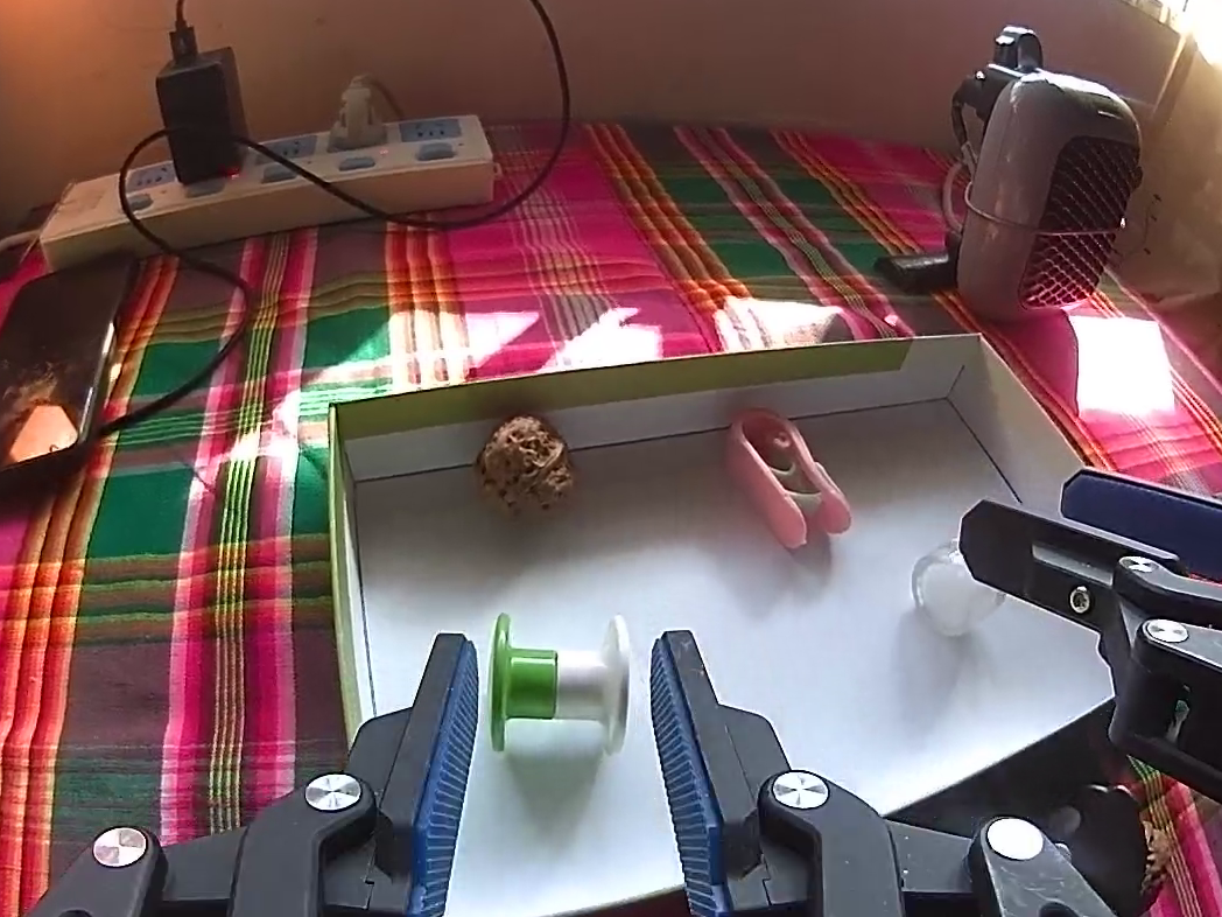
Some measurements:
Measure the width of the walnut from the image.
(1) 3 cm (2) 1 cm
1
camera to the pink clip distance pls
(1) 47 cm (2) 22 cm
2
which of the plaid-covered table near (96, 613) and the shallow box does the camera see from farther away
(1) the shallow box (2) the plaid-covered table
1
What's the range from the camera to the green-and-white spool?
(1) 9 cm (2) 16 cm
2
